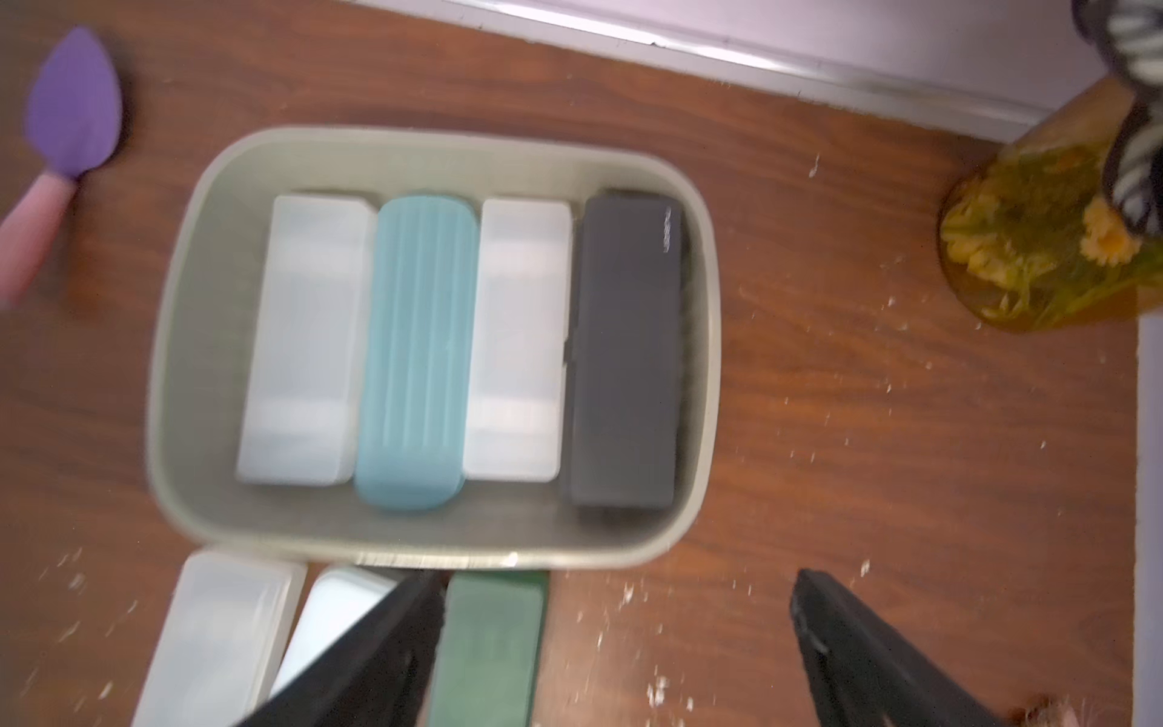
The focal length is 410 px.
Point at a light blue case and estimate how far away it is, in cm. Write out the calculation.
Position in the image: (414, 402)
Edge pixels: (367, 349), (470, 356)
Size in the image = sqrt((470 - 367)^2 + (356 - 349)^2) = 103 px
True size: about 7.7 cm
Distance from the camera = focal length * true size / size in the image = 410 * 7.7 / 103 = 30.7 cm
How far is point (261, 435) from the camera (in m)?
0.288
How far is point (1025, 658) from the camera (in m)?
0.318
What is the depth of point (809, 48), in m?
0.354
